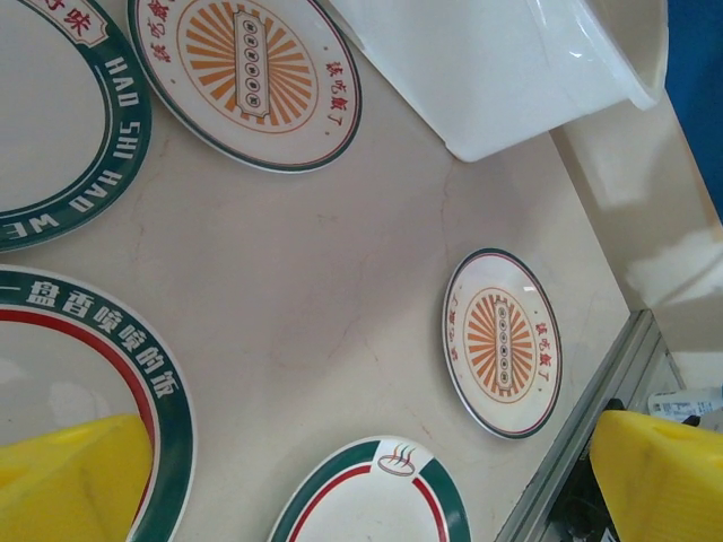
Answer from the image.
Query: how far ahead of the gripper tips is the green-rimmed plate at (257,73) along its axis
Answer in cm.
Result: 29.7 cm
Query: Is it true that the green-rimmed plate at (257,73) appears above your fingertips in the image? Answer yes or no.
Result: Yes
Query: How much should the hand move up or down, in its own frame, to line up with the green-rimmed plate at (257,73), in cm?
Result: Up by 6.1 cm
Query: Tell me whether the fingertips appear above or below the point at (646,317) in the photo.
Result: Below
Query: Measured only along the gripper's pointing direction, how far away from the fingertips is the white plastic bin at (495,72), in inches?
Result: 13.2 in
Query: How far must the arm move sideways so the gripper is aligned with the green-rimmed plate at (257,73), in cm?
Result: Left by 8.4 cm
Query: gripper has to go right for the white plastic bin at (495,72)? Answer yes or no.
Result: Yes
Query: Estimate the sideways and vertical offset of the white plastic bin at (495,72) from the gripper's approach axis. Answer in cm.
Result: Right by 10.7 cm, then up by 6.1 cm
